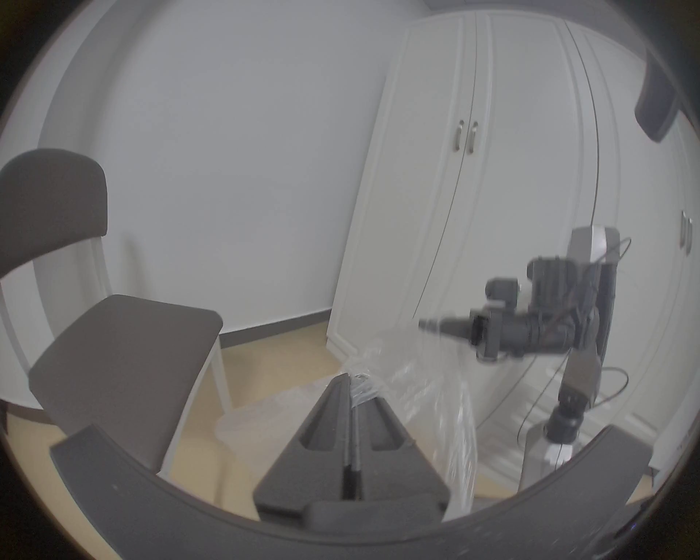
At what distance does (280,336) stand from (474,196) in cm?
109.3

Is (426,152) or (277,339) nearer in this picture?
(426,152)

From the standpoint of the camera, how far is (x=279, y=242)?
0.821 metres

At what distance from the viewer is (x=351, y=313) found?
84.4cm

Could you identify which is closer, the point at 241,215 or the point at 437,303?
the point at 437,303

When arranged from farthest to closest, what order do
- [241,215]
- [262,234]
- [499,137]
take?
[262,234], [241,215], [499,137]

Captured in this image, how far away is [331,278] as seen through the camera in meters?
1.150

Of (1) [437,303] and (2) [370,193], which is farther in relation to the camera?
(2) [370,193]

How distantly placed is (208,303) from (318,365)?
0.582 metres

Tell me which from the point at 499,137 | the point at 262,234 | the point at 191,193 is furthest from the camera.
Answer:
the point at 262,234

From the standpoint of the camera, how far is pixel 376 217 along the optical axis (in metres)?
0.709

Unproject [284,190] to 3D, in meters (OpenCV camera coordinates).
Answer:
(-0.274, -0.386, 0.737)

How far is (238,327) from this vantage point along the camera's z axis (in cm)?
82.7

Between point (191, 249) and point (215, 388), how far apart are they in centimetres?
54.5

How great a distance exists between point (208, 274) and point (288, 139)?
636 mm

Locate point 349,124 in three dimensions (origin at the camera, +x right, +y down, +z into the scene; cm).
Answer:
(0.2, -78.1, 78.0)

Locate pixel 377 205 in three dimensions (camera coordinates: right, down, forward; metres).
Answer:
(0.110, -0.291, 0.696)

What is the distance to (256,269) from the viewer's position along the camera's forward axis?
0.789m

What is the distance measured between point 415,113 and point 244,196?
2.336 feet

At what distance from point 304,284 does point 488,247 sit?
86.2 cm

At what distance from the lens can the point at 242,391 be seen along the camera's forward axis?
0.626 metres

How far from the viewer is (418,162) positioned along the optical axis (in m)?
0.558

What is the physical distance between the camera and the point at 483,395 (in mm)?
460
